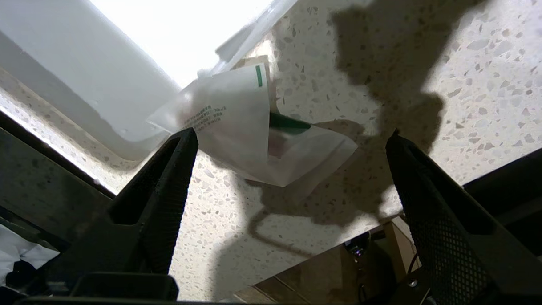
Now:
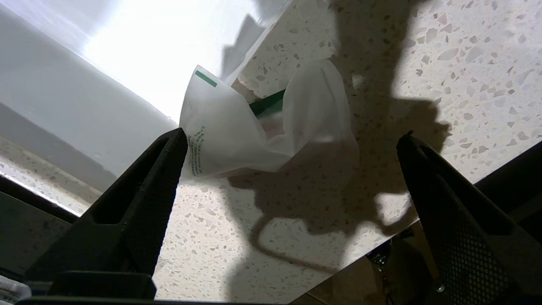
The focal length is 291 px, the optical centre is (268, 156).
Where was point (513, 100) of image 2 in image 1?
[528, 101]
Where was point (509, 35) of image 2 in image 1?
[540, 34]
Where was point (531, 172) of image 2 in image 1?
[513, 185]
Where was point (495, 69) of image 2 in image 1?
[520, 67]
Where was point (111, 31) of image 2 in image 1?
out of view
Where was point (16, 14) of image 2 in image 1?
out of view
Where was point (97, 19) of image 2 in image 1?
out of view
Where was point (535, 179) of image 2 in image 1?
[516, 192]
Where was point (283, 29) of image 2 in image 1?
out of view
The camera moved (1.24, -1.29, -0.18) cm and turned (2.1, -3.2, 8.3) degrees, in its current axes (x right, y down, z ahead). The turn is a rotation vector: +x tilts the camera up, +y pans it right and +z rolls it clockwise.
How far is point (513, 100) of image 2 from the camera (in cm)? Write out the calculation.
In image 1: (528, 101)
Lens distortion: small
With the camera's turn undone = (528, 101) rotated by (-2.1, 3.2, -8.3) degrees = (546, 70)
Parallax in x = 546 - 513 = 33 px
Pixels from centre = 546 - 268 = 278 px
Depth = (focal length · move right - pixels from centre · move ahead) / parallax = (291 · 1.24 - 278 · (-0.18)) / 33 = (360.84 - (-50.04)) / 33 = 410.88 / 33 = 12.5 cm
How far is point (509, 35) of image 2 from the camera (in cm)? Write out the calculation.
In image 1: (540, 34)
Lens distortion: small
With the camera's turn undone = (540, 34) rotated by (-2.1, 3.2, -8.3) degrees = (546, 0)
Parallax in x = 546 - 509 = 37 px
Pixels from centre = 546 - 268 = 278 px
Depth = (focal length · move right - pixels from centre · move ahead) / parallax = (291 · 1.24 - 278 · (-0.18)) / 37 = (360.84 - (-50.04)) / 37 = 410.88 / 37 = 11.1 cm
